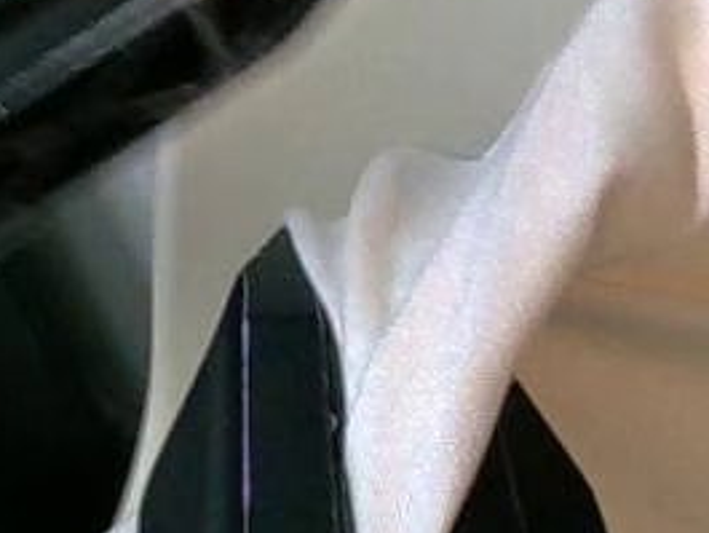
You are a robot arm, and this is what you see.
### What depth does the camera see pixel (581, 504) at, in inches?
3.0

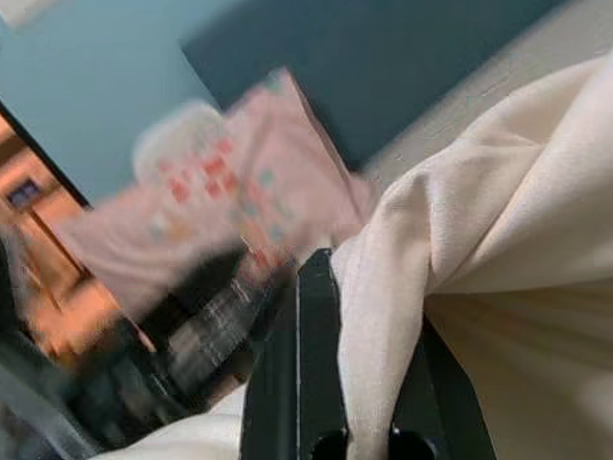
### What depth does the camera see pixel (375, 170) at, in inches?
48.0

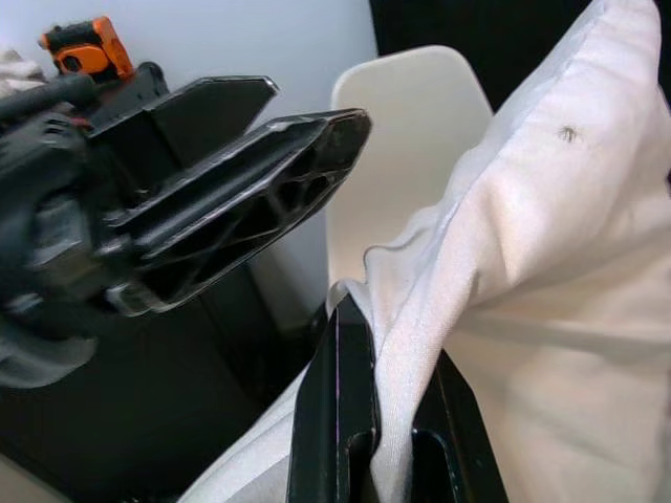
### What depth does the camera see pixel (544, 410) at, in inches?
4.6

